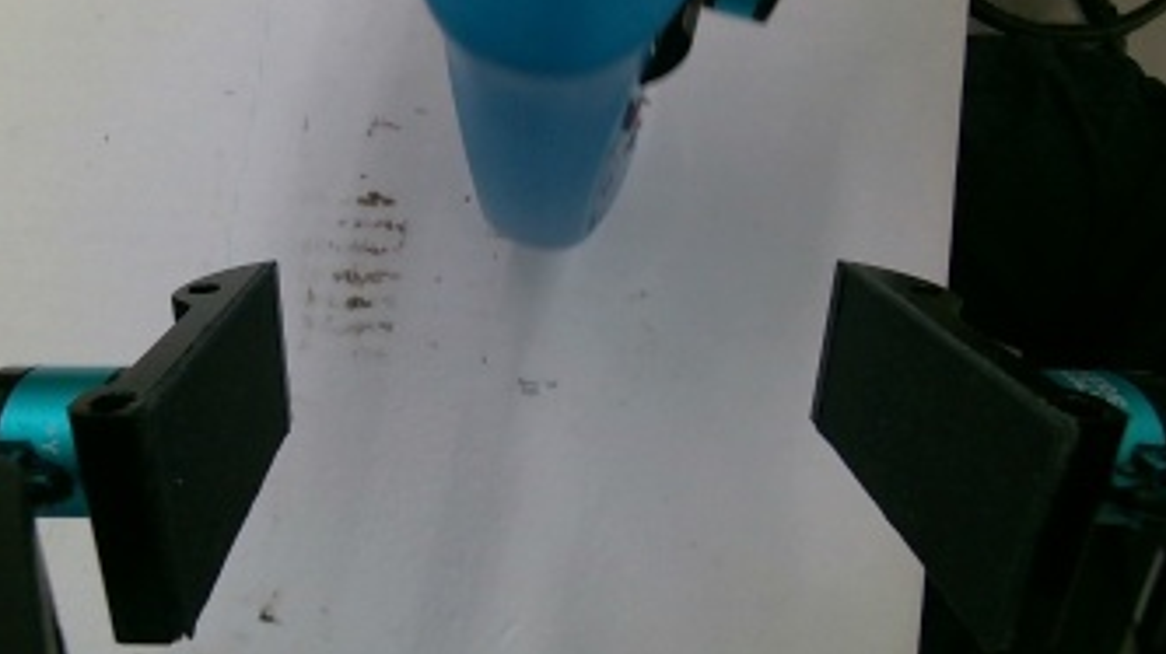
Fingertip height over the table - 20.6 cm
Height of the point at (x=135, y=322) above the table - 0.0 cm
